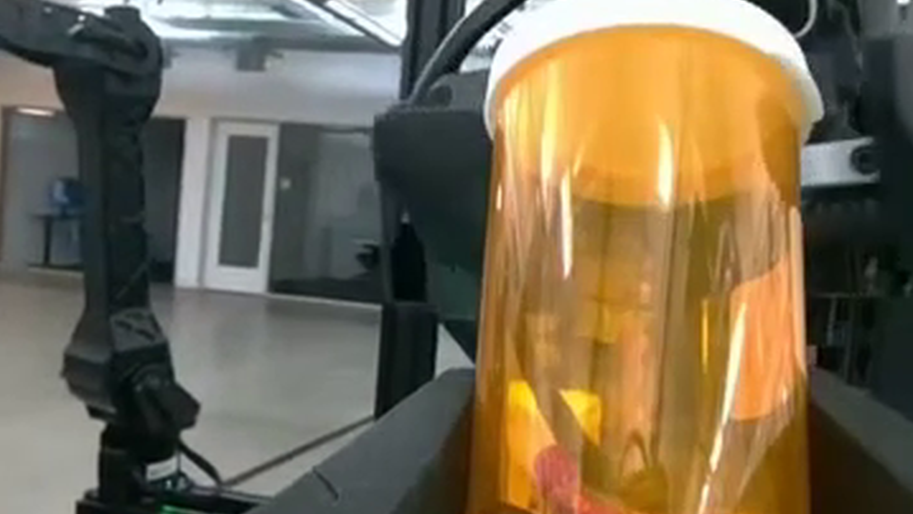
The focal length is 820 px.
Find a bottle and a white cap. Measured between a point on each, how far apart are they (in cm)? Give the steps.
Bottle: at (652, 97), depth ≈ 9.6 cm
White cap: at (619, 6), depth ≈ 10.0 cm
Offset in the image plane ≈ 1.2 cm
Depth offset = 10.0 - 9.6 = 0.4 cm
Total distance = √(offset in the image plane² + depth offset²) = √(1.2² + 0.4²) = 1.3 cm
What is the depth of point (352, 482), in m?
0.071
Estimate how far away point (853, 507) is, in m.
0.080
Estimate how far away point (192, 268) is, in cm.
505.1
